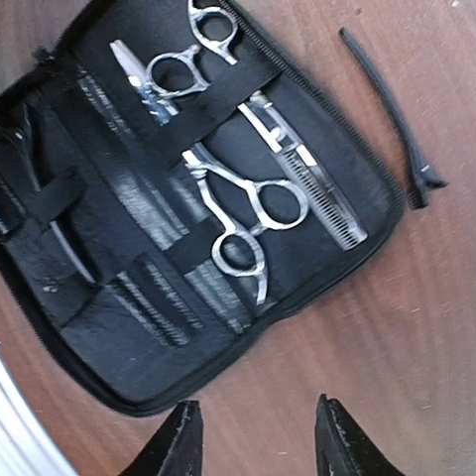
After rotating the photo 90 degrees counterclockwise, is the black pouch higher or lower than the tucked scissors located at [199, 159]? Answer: Lower.
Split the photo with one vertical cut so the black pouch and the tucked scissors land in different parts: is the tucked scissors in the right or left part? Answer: Right.
